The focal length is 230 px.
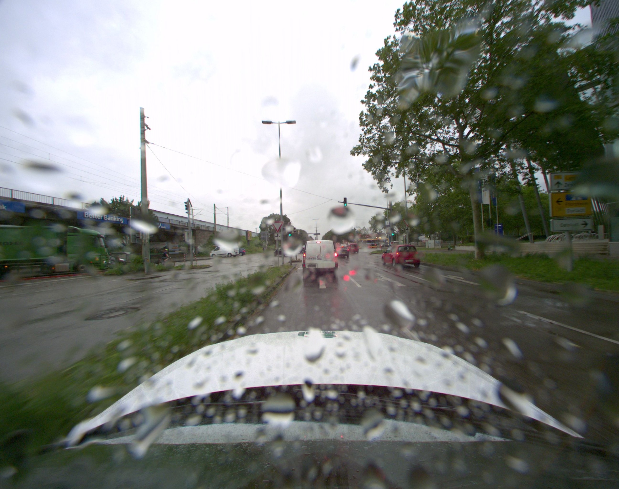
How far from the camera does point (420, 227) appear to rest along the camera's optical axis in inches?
1877

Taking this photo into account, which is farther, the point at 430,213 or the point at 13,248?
the point at 430,213

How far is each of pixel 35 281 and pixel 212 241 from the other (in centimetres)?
3984

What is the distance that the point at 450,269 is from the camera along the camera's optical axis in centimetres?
1299

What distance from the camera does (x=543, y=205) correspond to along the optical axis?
915 centimetres

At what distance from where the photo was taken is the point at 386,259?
54.2 ft

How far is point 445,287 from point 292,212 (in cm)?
970

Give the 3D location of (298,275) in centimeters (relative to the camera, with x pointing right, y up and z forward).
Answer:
(-69, -149, 1061)

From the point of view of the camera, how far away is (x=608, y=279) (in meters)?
7.08

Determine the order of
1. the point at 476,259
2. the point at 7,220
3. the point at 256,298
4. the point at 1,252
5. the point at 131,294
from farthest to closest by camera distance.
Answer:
the point at 7,220, the point at 1,252, the point at 476,259, the point at 131,294, the point at 256,298

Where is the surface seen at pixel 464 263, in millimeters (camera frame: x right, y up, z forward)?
(8536, -1156, 13121)

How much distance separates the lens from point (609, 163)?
8.17 metres

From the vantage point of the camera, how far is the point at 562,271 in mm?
8380

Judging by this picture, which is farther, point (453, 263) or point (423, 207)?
point (423, 207)

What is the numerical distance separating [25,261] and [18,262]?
0.38 metres

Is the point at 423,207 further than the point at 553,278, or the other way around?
the point at 423,207

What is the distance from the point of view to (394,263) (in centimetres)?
1479

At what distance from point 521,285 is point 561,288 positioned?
0.96 meters

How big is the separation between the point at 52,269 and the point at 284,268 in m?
19.1

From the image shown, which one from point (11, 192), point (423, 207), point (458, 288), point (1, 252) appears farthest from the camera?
point (423, 207)

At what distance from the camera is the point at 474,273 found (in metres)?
11.1

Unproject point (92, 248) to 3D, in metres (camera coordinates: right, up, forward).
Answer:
(-18.58, -0.41, 19.40)

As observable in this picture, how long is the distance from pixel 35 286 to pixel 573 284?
30.6m
